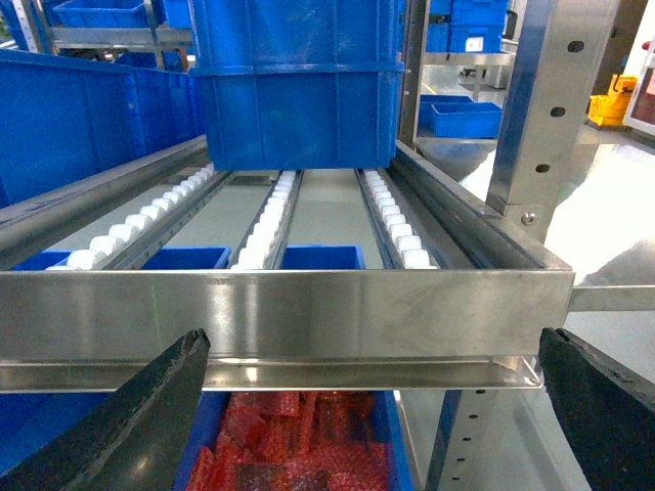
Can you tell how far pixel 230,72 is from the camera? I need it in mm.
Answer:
643 mm.
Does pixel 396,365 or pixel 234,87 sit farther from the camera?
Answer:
Pixel 234,87.
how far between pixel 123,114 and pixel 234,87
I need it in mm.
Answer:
198 mm.
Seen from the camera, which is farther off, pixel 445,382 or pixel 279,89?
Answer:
Pixel 279,89.
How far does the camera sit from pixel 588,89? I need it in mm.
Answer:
323 mm.
